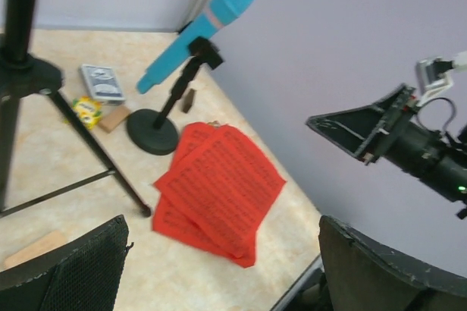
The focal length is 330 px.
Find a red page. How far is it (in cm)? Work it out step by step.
Pixel: (221, 185)
Edge pixels: (190, 153), (262, 219)
Apparent size = √((262 − 190)² + (219 − 153)²) = 98 px
Real size ≈ 20.5 cm
Distance = focal length × real size / apparent size = 330 × 20.5 / 98 = 69.0 cm
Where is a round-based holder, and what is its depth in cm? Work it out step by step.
Pixel: (155, 139)
Edge pixels: (128, 116), (175, 148)
Apparent size = √((175 − 128)² + (148 − 116)²) = 57 px
Real size ≈ 10.9 cm
Distance = focal length × real size / apparent size = 330 × 10.9 / 57 = 63.1 cm
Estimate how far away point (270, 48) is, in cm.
83.8
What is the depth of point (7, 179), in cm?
36.8
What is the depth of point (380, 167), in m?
0.76
